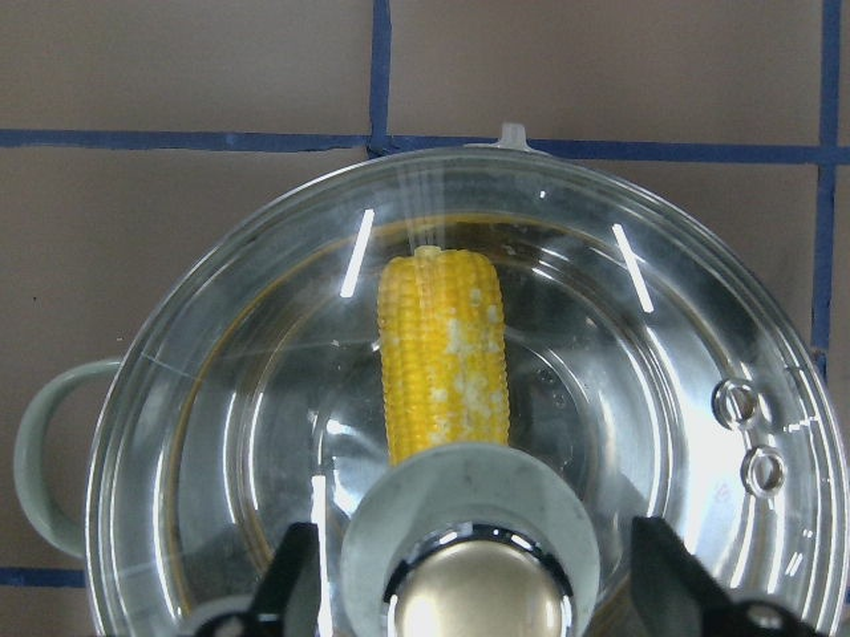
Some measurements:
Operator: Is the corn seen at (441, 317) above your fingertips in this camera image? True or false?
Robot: True.
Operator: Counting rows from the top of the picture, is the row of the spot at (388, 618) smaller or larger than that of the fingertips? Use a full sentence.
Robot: The row number is larger for the spot at (388, 618).
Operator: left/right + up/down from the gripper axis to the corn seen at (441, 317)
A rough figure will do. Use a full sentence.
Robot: In the gripper's own frame, pointing the fingers straight at the corn seen at (441, 317) calls for a shift of 1 centimeter to the left and 5 centimeters up.
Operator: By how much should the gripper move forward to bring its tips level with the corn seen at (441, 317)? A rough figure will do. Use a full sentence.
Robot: The fingertips would draw even with the corn seen at (441, 317) after a forward move of 8 centimeters.
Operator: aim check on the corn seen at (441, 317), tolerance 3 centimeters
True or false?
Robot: False
